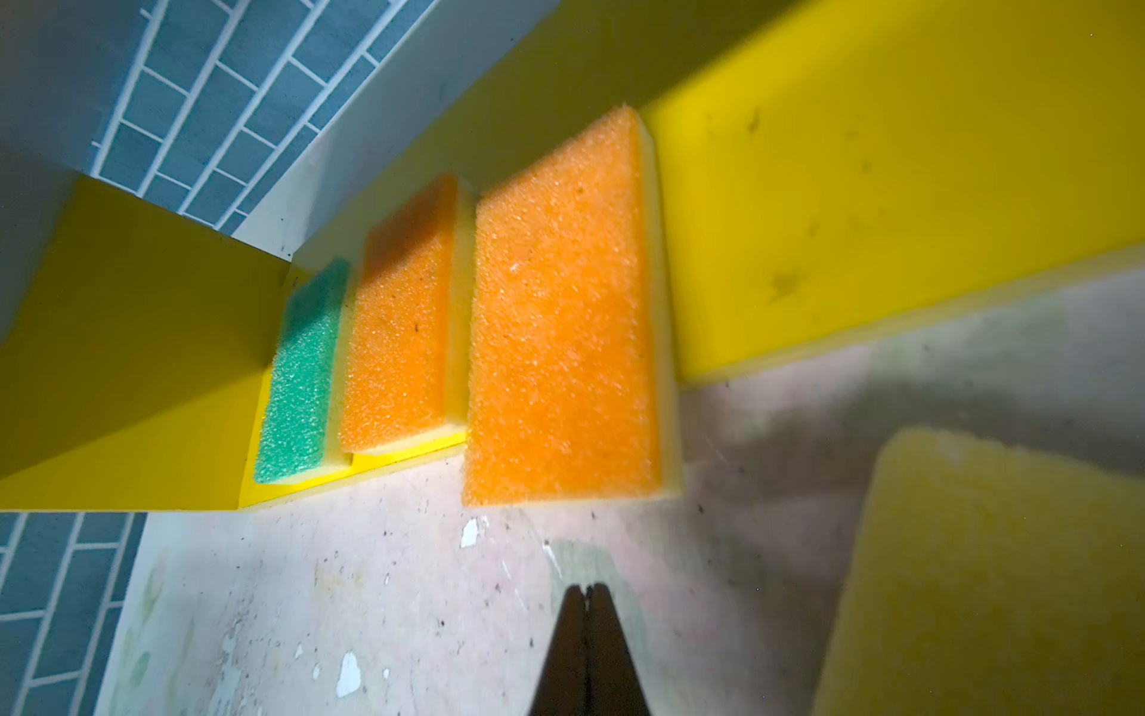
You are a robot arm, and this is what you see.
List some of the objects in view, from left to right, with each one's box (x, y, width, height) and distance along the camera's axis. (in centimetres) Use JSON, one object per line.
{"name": "yellow shelf", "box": [0, 0, 1145, 510], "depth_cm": 11.0}
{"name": "green sponge", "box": [254, 259, 96, 225], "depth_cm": 21.1}
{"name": "orange sponge", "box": [340, 175, 134, 280], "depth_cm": 16.4}
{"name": "orange sponge", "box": [463, 107, 217, 398], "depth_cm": 11.5}

